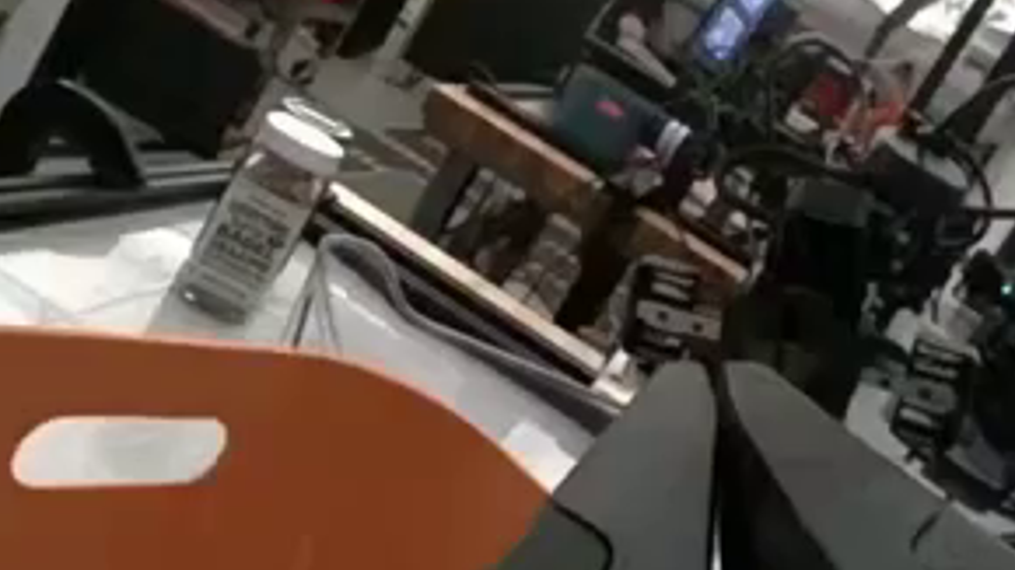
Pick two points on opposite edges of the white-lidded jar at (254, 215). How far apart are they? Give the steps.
Actual size ≈ 4.6 cm
Edge pixels: (223, 198), (296, 239)
Size in pixels = √((296 − 223)² + (239 − 198)²) = 84 px
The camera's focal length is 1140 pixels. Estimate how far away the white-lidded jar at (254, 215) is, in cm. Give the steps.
Depth = focal length × actual size ÷ size in pixels = 1140 × 4.6 ÷ 84 = 62.4 cm
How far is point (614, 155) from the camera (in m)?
2.001
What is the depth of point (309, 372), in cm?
29.4
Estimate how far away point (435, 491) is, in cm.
32.6
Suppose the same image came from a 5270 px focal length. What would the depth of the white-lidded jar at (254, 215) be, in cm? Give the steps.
Depth = focal length × actual size ÷ size in pixels = 5270 × 4.6 ÷ 84 = 288.6 cm
